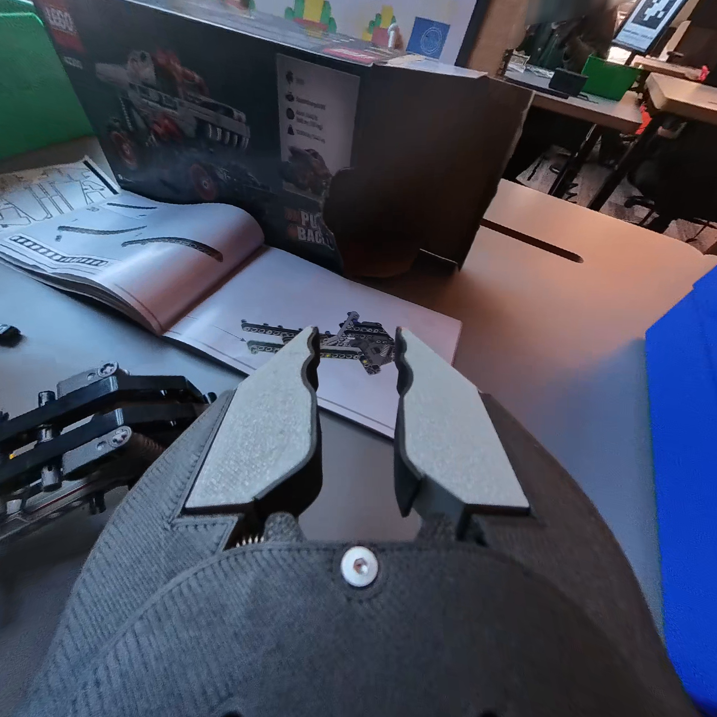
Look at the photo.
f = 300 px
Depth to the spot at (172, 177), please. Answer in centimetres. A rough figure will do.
About 28 centimetres.

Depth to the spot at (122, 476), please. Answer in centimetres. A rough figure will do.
About 13 centimetres.

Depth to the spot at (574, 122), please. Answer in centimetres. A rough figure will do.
About 131 centimetres.

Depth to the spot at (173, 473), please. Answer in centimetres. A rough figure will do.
About 7 centimetres.

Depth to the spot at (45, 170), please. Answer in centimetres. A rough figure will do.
About 32 centimetres.

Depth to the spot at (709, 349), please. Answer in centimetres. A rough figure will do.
About 20 centimetres.

